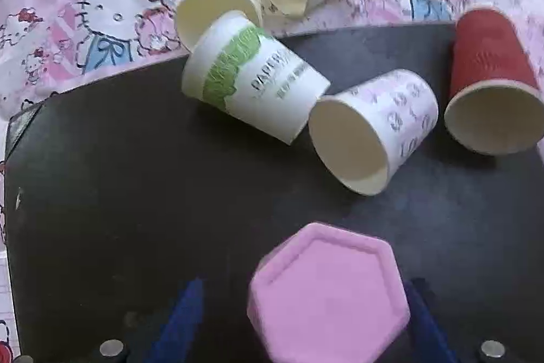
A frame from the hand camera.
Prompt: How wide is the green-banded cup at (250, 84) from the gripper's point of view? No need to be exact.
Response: The green-banded cup at (250, 84) is approximately 59 mm in width.

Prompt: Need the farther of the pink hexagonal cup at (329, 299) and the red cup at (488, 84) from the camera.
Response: Between the pink hexagonal cup at (329, 299) and the red cup at (488, 84), the greater distance from the camera belongs to the red cup.

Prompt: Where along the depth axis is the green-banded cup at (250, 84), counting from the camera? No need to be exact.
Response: The distance from the camera to the green-banded cup at (250, 84) is 197 mm.

